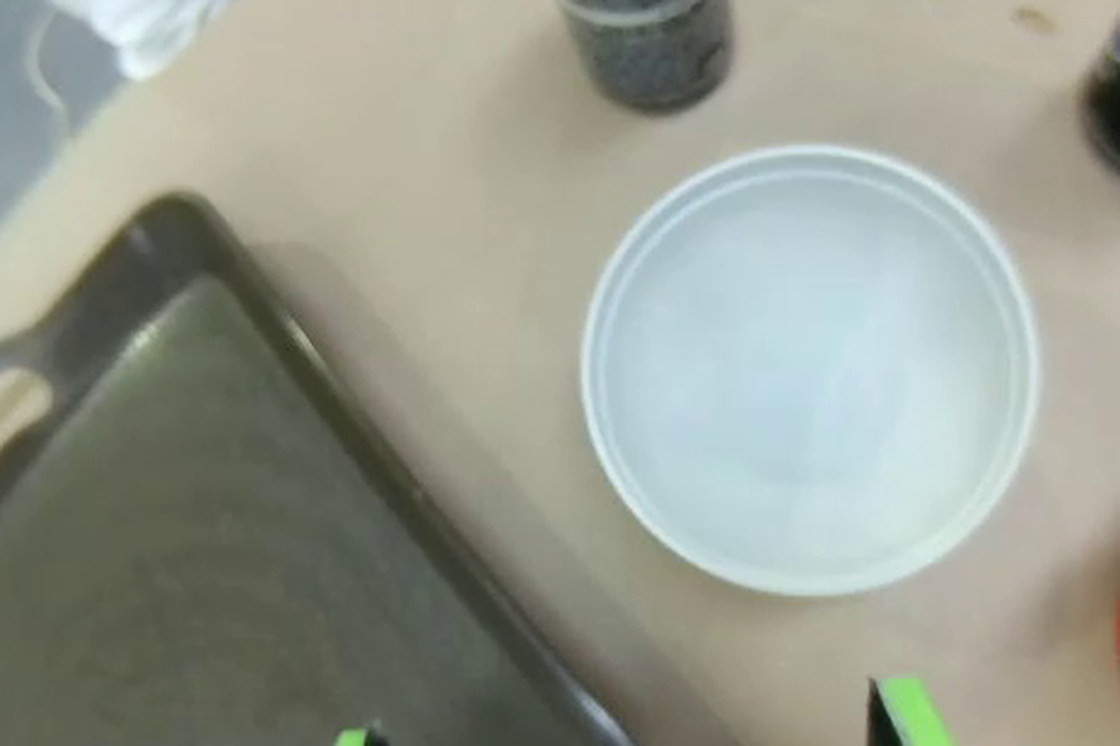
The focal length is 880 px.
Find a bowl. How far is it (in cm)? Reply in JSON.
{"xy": [812, 368], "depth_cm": 24.6}
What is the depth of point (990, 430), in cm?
20.9
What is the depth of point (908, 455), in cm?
24.0
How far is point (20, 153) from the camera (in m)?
1.53
